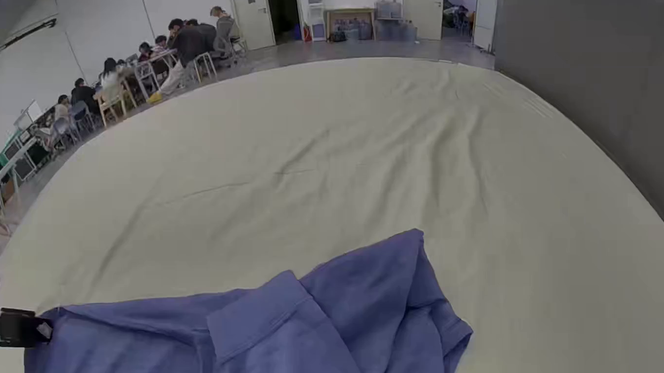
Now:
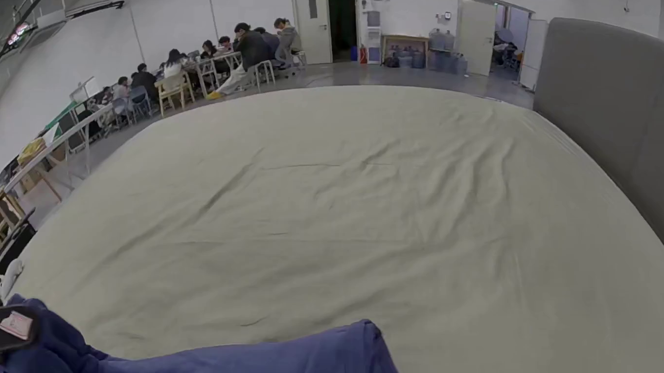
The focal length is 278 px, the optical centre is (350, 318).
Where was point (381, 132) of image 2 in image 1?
[306, 121]
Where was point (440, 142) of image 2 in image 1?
[384, 124]
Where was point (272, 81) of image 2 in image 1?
[214, 73]
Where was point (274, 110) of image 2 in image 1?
[189, 113]
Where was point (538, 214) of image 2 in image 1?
[527, 220]
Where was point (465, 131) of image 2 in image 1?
[417, 103]
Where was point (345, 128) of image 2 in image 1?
[261, 124]
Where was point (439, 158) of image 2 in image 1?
[383, 148]
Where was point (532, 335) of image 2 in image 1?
out of view
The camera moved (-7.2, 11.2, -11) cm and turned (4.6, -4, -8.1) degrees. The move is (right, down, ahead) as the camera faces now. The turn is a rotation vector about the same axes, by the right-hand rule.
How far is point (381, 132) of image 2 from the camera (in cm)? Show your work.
Same point in image 1: (306, 121)
Lens distortion: too large to triangulate
Depth ≈ 55.1 cm
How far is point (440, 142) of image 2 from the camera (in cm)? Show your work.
Same point in image 1: (384, 124)
Lens distortion: too large to triangulate
Depth ≈ 51.9 cm
